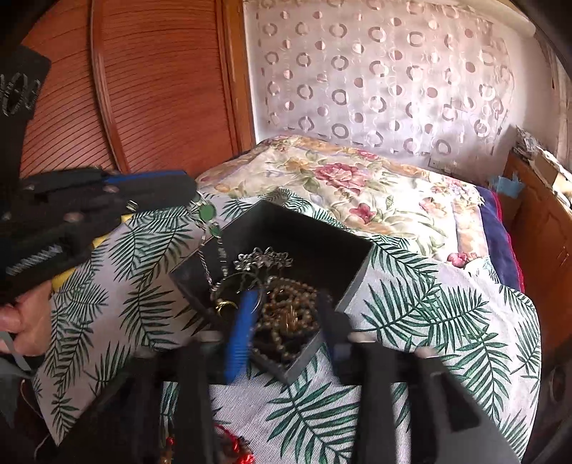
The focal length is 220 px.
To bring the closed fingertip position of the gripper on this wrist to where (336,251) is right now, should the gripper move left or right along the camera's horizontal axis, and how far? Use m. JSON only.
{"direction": "right", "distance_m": 0.047}

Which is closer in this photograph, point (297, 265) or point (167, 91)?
point (297, 265)

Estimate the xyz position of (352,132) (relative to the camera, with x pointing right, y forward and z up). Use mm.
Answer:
(604, 1743, 977)

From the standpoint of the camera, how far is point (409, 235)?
0.664 meters

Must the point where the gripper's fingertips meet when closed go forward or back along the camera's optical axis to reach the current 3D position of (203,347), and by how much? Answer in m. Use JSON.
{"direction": "back", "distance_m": 0.054}

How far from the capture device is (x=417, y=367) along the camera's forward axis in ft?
0.202

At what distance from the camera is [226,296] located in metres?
0.210

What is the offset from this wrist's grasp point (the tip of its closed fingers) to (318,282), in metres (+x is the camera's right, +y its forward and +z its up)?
(0.032, 0.086, -0.005)

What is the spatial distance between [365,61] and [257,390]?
203.3cm

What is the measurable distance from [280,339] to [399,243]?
1.824 feet

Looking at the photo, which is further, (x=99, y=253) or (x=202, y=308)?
(x=99, y=253)

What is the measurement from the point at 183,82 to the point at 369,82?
1.429 meters

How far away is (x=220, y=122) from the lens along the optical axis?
1.078 m

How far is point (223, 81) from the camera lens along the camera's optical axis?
95.1 centimetres

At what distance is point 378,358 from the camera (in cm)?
6.7

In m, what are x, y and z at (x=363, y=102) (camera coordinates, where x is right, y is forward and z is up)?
(0.662, 1.508, 1.173)

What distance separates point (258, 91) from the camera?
6.016ft

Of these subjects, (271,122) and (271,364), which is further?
(271,122)

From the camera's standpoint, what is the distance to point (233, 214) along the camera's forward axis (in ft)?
1.051

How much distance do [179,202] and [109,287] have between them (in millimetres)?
238

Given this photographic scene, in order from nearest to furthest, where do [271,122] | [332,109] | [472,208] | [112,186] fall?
[112,186]
[472,208]
[332,109]
[271,122]

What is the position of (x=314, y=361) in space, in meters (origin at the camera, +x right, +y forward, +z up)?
(0.025, 0.163, -0.100)

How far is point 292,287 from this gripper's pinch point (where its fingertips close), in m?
0.075

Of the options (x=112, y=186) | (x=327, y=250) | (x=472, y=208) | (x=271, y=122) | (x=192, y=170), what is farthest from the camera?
(x=271, y=122)

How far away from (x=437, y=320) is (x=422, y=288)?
1.64 inches

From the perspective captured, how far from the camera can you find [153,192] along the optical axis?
0.308 ft

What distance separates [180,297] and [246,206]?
0.561ft
